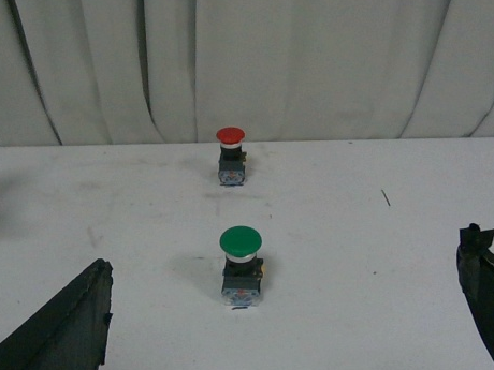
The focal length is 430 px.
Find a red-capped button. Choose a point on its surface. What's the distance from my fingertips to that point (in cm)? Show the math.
Where the fingertips would meet: at (268, 261), depth ≈ 10.0 cm
Red-capped button: at (228, 135), depth ≈ 56.9 cm
Ahead = object depth - fingertip depth = 56.9 - 10.0 = 46.9 cm
Right of the fingertips ≈ -1.7 cm
Down from the fingertips ≈ -6.2 cm
Straight-line distance = sqrt(ahead^2 + right^2 + down^2) = sqrt(46.9^2 + (-1.7)^2 + (-6.2)^2) = 47.3 cm
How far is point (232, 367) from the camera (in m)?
0.36
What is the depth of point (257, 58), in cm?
61.4
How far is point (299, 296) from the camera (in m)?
0.43
